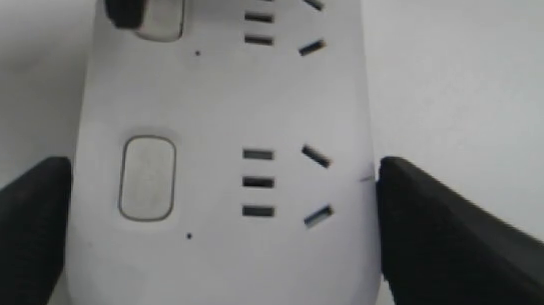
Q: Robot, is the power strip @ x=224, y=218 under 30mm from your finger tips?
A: yes
